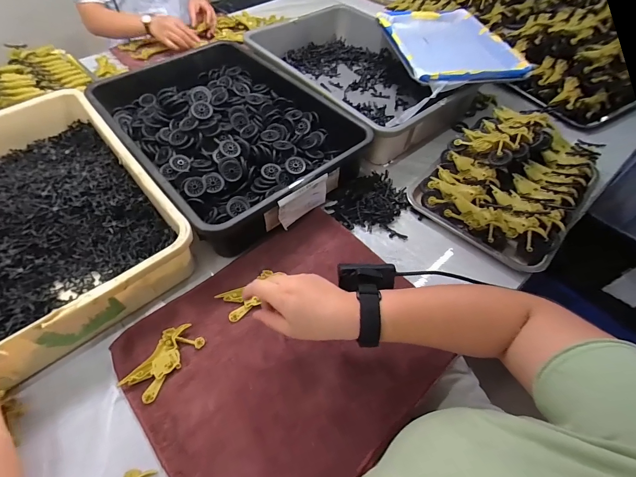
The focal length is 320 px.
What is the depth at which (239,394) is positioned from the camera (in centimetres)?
41.9

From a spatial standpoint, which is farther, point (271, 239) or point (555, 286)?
point (555, 286)

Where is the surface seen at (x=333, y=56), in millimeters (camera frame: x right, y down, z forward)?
(44, -526, 932)

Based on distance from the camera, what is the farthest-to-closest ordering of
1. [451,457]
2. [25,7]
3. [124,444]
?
[25,7]
[124,444]
[451,457]

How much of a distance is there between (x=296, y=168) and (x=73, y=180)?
0.385 meters

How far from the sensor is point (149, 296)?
1.577 feet

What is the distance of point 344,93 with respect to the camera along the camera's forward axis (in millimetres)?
829

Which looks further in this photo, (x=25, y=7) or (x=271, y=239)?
(x=25, y=7)

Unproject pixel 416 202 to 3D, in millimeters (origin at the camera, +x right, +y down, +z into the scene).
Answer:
(186, -69, 613)

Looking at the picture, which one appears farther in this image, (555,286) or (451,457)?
(555,286)

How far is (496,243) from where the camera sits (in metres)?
0.560

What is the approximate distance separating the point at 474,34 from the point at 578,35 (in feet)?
0.714

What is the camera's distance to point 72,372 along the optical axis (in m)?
0.438

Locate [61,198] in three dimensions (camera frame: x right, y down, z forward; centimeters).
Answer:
(-42.3, -6.7, 53.4)

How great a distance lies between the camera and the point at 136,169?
524mm

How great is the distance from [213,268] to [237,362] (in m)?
0.168

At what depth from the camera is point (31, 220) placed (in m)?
0.505

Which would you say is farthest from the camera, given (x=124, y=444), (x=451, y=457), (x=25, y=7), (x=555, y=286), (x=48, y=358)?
(x=25, y=7)

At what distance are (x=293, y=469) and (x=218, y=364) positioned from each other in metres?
0.159

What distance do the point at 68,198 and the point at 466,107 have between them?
837 mm

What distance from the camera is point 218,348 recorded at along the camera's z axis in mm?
451

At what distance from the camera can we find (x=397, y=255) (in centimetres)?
55.9

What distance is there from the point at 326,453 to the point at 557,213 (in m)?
0.518
